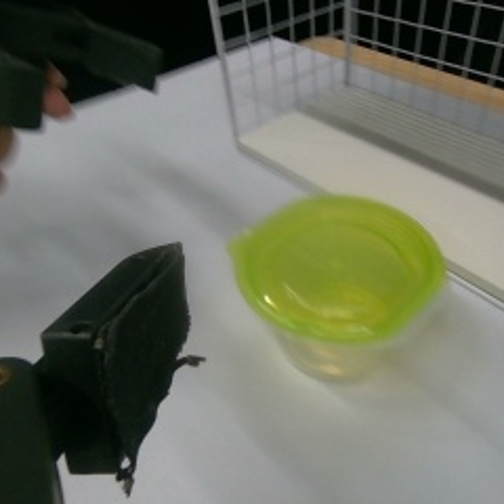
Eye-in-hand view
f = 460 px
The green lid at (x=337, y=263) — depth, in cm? Its depth is about 24.1 centimeters.
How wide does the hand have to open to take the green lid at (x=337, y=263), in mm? Around 105 millimeters, I'd say.
